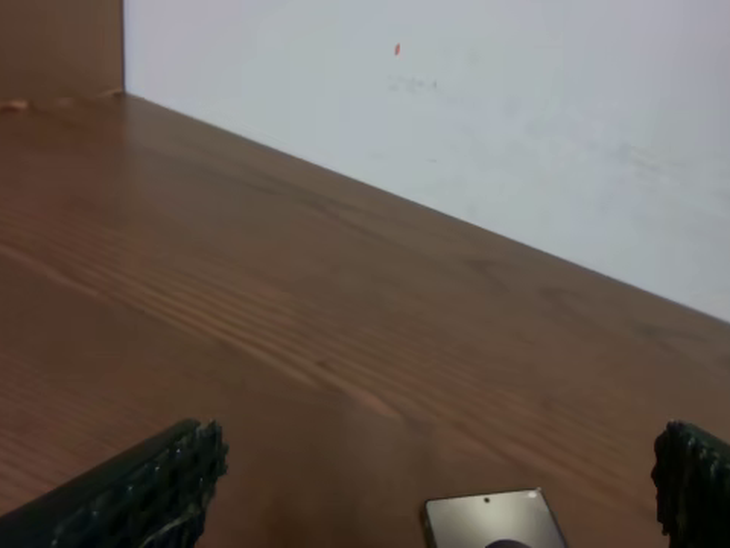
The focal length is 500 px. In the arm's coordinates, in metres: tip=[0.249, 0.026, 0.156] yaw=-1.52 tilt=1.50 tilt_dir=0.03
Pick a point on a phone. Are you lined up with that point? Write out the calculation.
Phone: pixel (499, 519)
Going straight down, the gripper lands: below the image
Gap right in the image ≈ 0.086 m
Gap up in the image ≈ 0.103 m
Image right, in the arm's axes = (cos(yaw), sin(yaw)) = (cos(-1.52), sin(-1.52)) = (0.051, -0.999)
Image up, in the arm's axes = (-sin(yaw), cos(yaw)) = (0.999, 0.051)
Move = gap right · image right + gap up · image up = 0.086 · (0.051, -0.999) + 0.103 · (0.999, 0.051) = (0.107, -0.081) m
New position = tip + move = (0.249, 0.026) + (0.107, -0.081) = (0.356, -0.055) m
Distance to move = √(0.107² + (-0.081)²) = 0.134 m
Lined up (within 0.02 m)? 0.134 ≥ 0.02, so no
